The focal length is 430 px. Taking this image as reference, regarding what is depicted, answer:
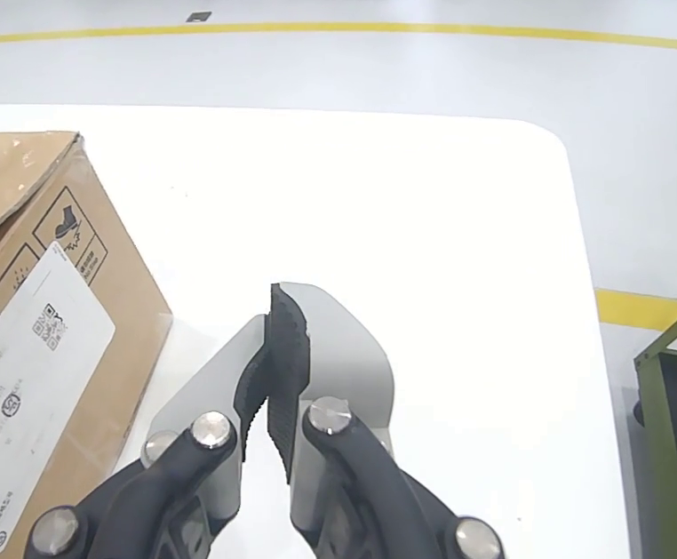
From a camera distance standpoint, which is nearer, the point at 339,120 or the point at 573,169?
the point at 339,120

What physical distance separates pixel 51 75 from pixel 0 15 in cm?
107.0

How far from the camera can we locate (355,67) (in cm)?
181.9

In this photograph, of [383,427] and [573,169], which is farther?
[573,169]

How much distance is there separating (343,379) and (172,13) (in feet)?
8.805

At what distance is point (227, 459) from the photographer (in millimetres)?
77

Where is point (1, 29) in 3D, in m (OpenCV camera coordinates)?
(-1.916, -1.449, 2.219)

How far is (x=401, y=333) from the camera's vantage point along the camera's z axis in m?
0.318

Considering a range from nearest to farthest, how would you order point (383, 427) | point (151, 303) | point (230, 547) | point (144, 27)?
point (383, 427), point (230, 547), point (151, 303), point (144, 27)

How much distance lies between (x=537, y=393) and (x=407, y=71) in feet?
5.788

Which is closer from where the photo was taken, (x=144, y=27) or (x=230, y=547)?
(x=230, y=547)

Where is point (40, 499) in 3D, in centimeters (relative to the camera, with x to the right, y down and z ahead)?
(-15.2, 11.2, 18.8)

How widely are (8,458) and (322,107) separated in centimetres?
164.1

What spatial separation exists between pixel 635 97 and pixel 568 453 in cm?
187.8

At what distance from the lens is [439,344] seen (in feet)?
1.027

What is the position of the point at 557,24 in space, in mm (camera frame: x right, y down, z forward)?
(971, -1138, 2051)

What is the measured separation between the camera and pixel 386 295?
340 mm

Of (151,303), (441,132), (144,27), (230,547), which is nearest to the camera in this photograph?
(230,547)

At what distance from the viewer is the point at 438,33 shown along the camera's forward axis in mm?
2002

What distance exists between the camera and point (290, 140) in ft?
1.535

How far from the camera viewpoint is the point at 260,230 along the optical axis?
38.6cm

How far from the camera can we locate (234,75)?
70.74 inches

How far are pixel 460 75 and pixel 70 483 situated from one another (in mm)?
1910
